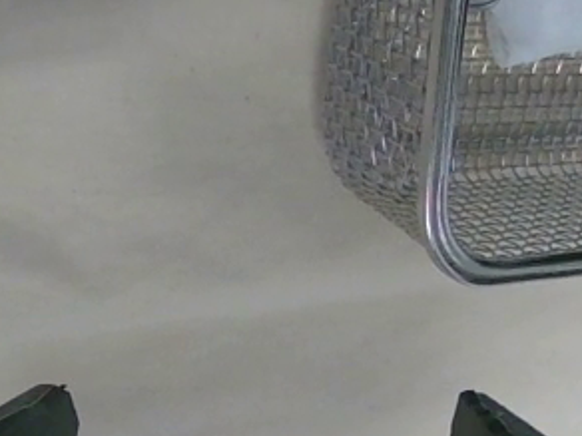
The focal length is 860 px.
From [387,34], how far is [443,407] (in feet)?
0.536

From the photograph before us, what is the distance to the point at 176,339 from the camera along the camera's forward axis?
262mm

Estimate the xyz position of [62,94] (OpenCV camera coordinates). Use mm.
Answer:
(-58, -31, 223)

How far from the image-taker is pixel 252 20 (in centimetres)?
23.9

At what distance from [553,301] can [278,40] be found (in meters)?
0.156

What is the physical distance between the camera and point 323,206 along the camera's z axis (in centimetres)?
26.8

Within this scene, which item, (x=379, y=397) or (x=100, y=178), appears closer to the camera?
(x=100, y=178)

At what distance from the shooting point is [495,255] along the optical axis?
0.226m

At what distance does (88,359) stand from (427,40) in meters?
0.134

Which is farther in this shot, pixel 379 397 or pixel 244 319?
pixel 379 397

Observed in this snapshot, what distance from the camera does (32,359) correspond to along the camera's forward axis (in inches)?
9.62

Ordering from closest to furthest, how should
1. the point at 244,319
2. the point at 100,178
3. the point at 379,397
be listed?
1. the point at 100,178
2. the point at 244,319
3. the point at 379,397

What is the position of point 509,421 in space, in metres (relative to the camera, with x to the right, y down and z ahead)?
(0.031, 0.029, 0.120)

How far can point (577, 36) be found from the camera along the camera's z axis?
0.893 feet

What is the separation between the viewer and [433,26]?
0.190 metres

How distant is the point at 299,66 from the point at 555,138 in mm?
101

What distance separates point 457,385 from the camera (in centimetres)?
32.2

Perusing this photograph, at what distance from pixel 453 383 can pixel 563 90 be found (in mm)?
112

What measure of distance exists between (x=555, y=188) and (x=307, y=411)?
0.113 metres

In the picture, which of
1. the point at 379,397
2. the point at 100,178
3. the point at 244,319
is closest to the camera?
the point at 100,178

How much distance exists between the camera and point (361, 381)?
300mm

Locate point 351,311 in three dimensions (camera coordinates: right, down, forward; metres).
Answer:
(0.020, 0.032, 0.287)
